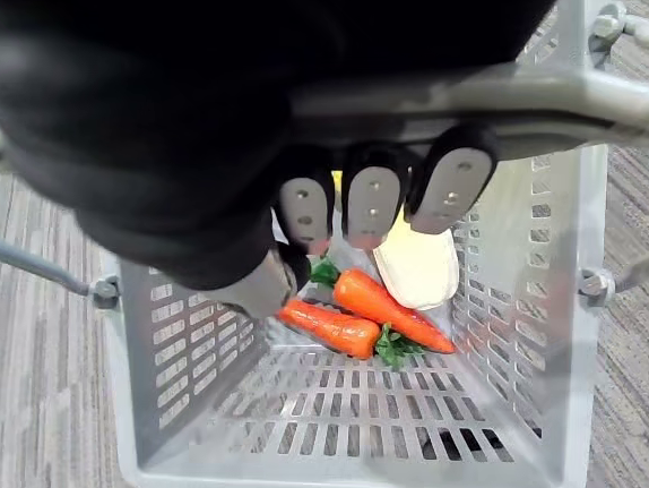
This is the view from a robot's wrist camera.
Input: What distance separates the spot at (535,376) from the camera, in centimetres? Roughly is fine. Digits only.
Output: 21
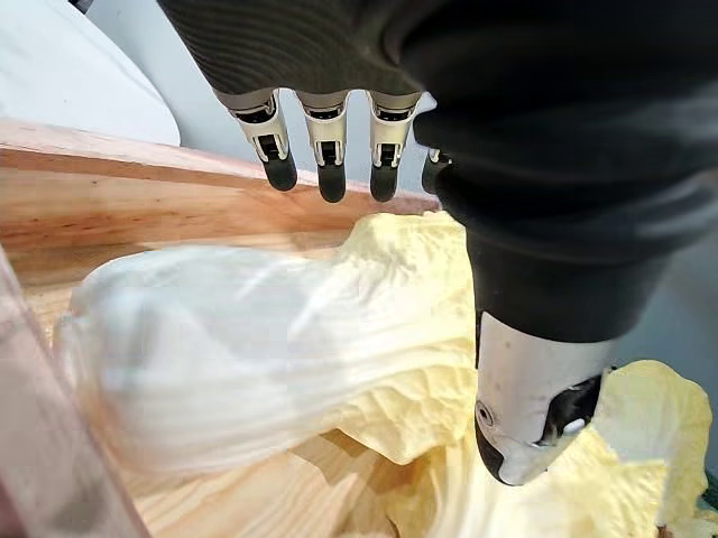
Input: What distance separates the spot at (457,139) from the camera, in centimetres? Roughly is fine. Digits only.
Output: 5
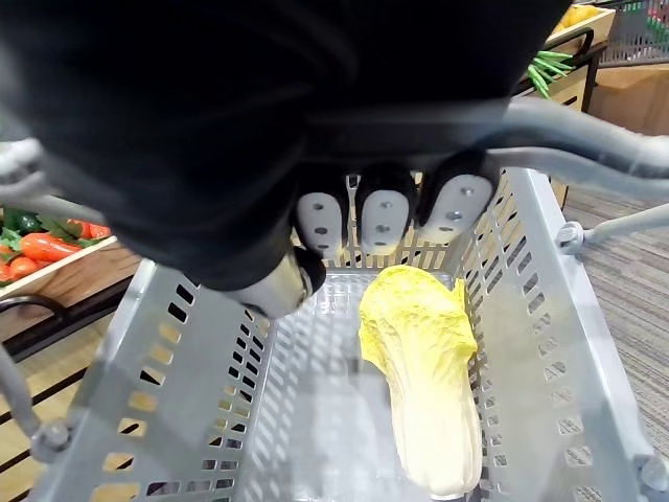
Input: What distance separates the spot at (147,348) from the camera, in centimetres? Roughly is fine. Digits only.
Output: 17
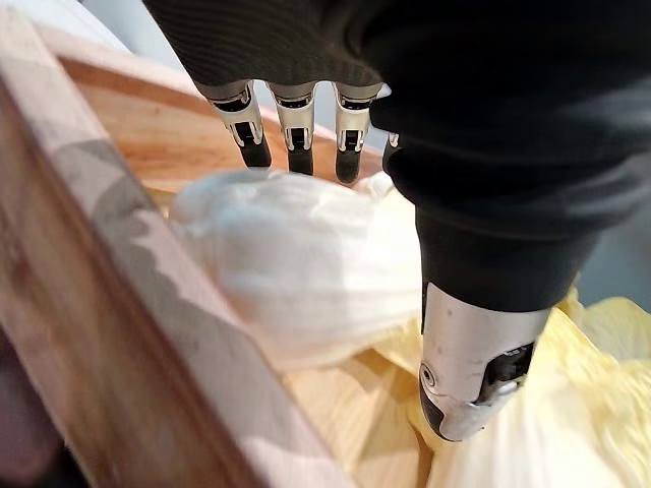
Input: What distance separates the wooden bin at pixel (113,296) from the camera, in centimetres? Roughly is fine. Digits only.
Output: 6
